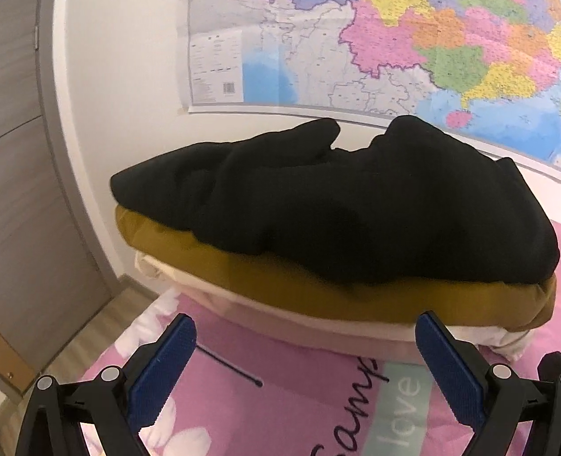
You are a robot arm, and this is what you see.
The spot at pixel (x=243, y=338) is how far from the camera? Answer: 24.1 centimeters.
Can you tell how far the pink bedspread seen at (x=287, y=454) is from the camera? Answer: 15.0 centimeters.
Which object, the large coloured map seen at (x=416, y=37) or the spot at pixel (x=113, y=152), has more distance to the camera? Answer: The spot at pixel (x=113, y=152).
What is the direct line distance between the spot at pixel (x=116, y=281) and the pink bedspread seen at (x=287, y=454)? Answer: 136.8 centimeters.
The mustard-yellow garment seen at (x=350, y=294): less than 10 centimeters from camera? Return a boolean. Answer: False
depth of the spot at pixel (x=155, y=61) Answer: 46.2 centimeters.
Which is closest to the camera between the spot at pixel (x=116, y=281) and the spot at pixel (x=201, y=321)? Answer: The spot at pixel (x=201, y=321).
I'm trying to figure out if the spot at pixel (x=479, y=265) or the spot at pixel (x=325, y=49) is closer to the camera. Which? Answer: The spot at pixel (x=479, y=265).
